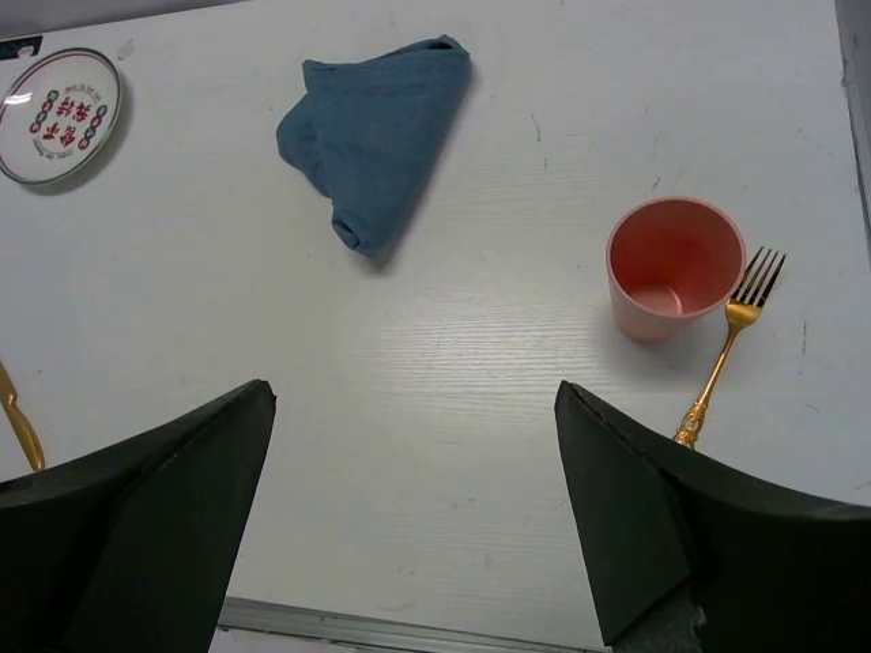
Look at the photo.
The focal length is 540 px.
Prompt: Robot, how far are your fingertips from the cup?
A. 70 cm
B. 145 cm
C. 34 cm
Response: C. 34 cm

Prompt: The cloth at x=364, y=135 left of the gripper?
A. No
B. Yes
Response: B. Yes

Prompt: How far must I translate sideways so my jaws align with the fork at x=749, y=299?
A. 27 cm to the right
B. 27 cm to the left
Response: A. 27 cm to the right

